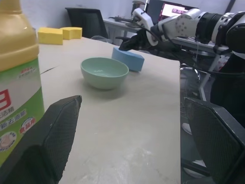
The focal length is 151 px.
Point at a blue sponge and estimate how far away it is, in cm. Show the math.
Pixel: (130, 59)
Edges: (111, 54), (142, 65)
Span in pixels = √((142 - 111)² + (65 - 54)²) = 33 px
Physical span ≈ 11.6 cm
Depth = focal length · physical span / span in pixels = 151 · 11.6 / 33 = 53.1 cm
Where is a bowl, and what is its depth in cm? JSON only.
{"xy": [104, 71], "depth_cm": 45.1}
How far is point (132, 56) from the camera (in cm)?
49.4
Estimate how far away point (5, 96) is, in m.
0.134
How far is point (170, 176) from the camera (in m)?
0.232
